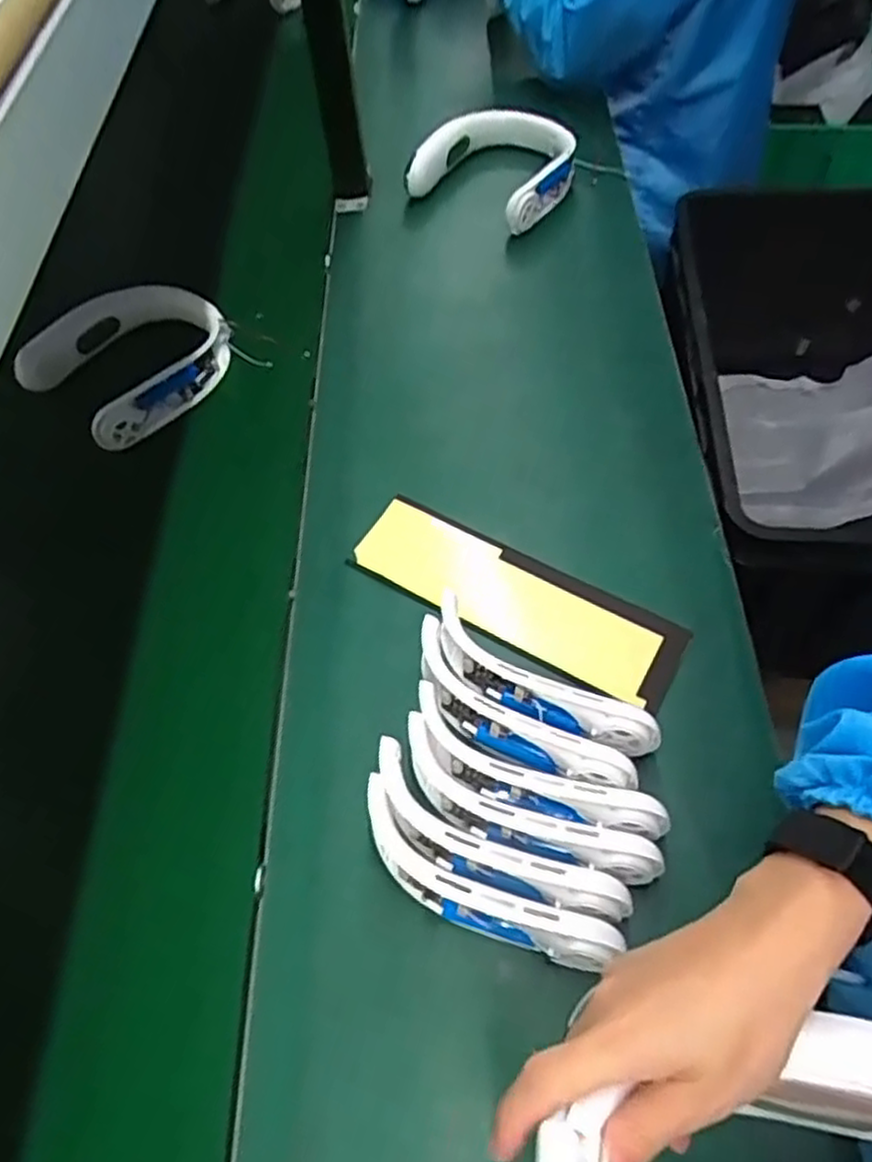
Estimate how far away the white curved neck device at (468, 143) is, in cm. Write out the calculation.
Opposite edges: (421, 143), (566, 195)
Real size ~ 20.3 cm
Size in pixels = sqrt((566 - 421)**2 + (195 - 143)**2) = 154 px
Focal length ~ 730 px
Distance from the camera = focal length * real size / size in pixels = 730 * 20.3 / 154 = 96.2 cm
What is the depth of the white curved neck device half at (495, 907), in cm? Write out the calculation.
Opposite edges: (367, 815), (605, 969)
Real size ~ 19.0 cm
Size in pixels = sqrt((605 - 367)**2 + (969 - 815)**2) = 283 px
Distance from the camera = focal length * real size / size in pixels = 730 * 19.0 / 283 = 49.0 cm
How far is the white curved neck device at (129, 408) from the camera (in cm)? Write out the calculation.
Opposite edges: (32, 392), (186, 290)
Real size ~ 20.5 cm
Size in pixels = sqrt((186 - 32)**2 + (392 - 290)**2) = 185 px
Distance from the camera = focal length * real size / size in pixels = 730 * 20.5 / 185 = 80.9 cm
